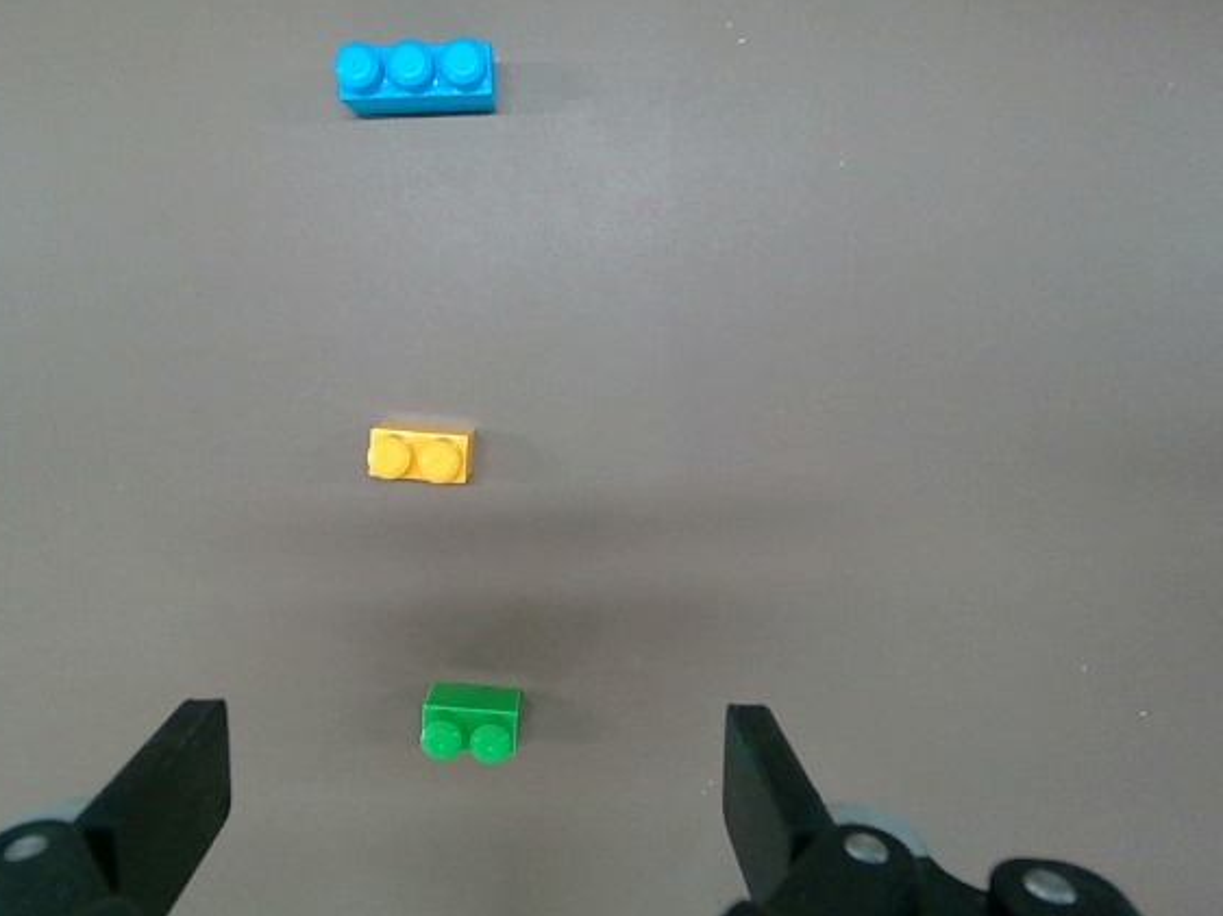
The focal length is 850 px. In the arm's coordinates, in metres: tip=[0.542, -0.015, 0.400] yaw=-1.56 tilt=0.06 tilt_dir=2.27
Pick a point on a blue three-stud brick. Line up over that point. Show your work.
Blue three-stud brick: pixel (403, 79)
Spot straight below the gripper: (546, 421)
Error right in the image ≈ -0.081 m
Error up in the image ≈ 0.217 m
Image right, in the arm's axes = (cos(yaw), sin(yaw)) = (cos(-1.56), sin(-1.56)) = (0.011, -1.000)
Image up, in the arm's axes = (-sin(yaw), cos(yaw)) = (1.000, 0.011)
Move = error right × image right + error up × image up = -0.081 × (0.011, -1.000) + 0.217 × (1.000, 0.011) = (0.216, 0.083) m
Goal = tip + move = (0.542, -0.015) + (0.216, 0.083) = (0.758, 0.068) m
Distance to move = √(0.216² + 0.083²) = 0.231 m
Lined up to begin with (within 0.02 m)? 0.231 ≥ 0.02, so no
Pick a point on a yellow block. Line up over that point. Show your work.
Yellow block: pixel (403, 451)
Spot straight below the gripper: (546, 421)
Error right in the image ≈ -0.087 m
Error up in the image ≈ -0.010 m
Image right, in the arm's axes = (cos(yaw), sin(yaw)) = (cos(-1.56), sin(-1.56)) = (0.011, -1.000)
Image up, in the arm's axes = (-sin(yaw), cos(yaw)) = (1.000, 0.011)
Move = error right × image right + error up × image up = -0.087 × (0.011, -1.000) + (-0.010) × (1.000, 0.011) = (-0.011, 0.087) m
Goal = tip + move = (0.542, -0.015) + (-0.011, 0.087) = (0.531, 0.072) m
Distance to move = √((-0.011)² + 0.087²) = 0.088 m
Lined up to begin with (within 0.02 m)? 0.088 ≥ 0.02, so no
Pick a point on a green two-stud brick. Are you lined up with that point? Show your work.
Green two-stud brick: pixel (466, 716)
Spot straight below the gripper: (546, 421)
Error right in the image ≈ -0.055 m
Error up in the image ≈ -0.189 m
Image right, in the arm's axes = (cos(yaw), sin(yaw)) = (cos(-1.56), sin(-1.56)) = (0.011, -1.000)
Image up, in the arm's axes = (-sin(yaw), cos(yaw)) = (1.000, 0.011)
Move = error right × image right + error up × image up = -0.055 × (0.011, -1.000) + (-0.189) × (1.000, 0.011) = (-0.190, 0.053) m
Goal = tip + move = (0.542, -0.015) + (-0.190, 0.053) = (0.352, 0.038) m
Distance to move = √((-0.190)² + 0.053²) = 0.197 m
Lined up (within 0.02 m)? 0.197 ≥ 0.02, so no
